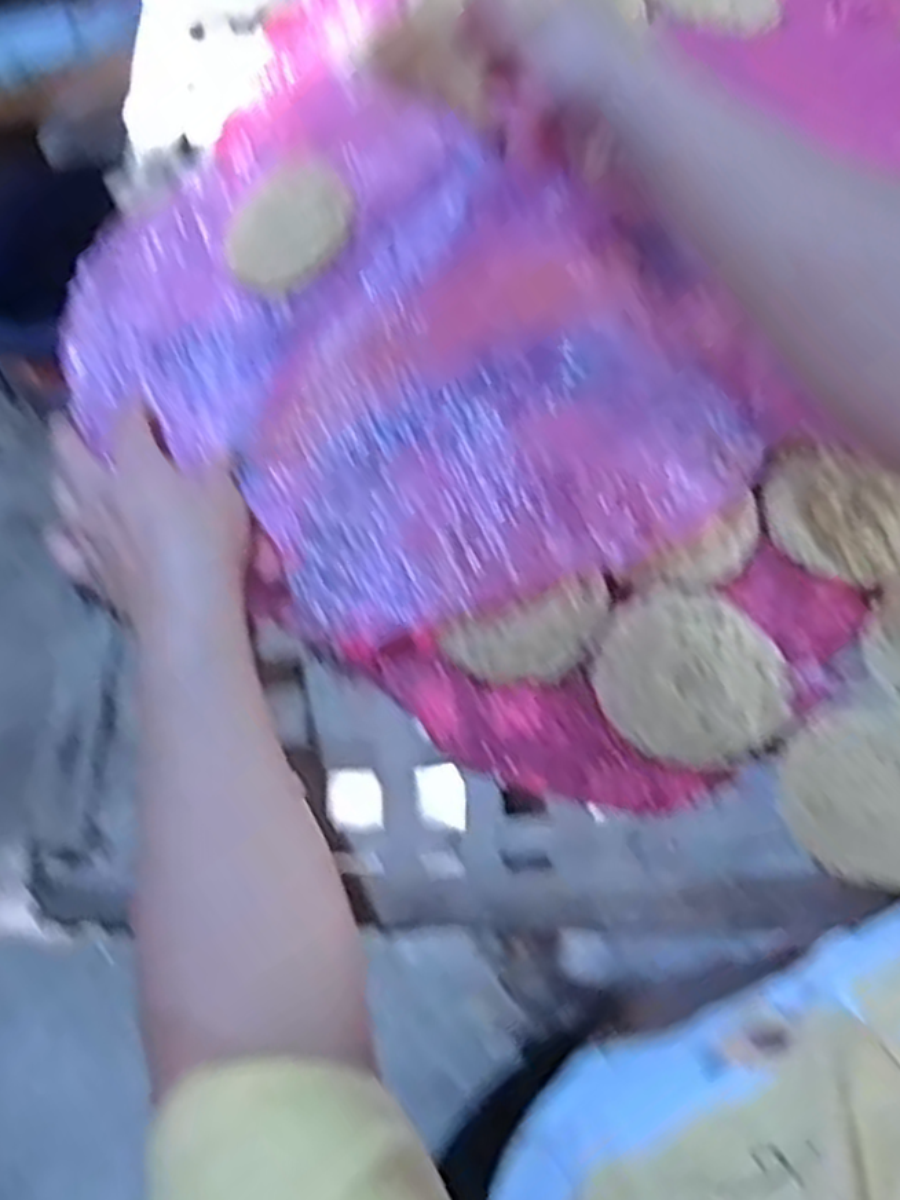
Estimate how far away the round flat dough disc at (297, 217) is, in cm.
56.2
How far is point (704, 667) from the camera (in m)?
0.447
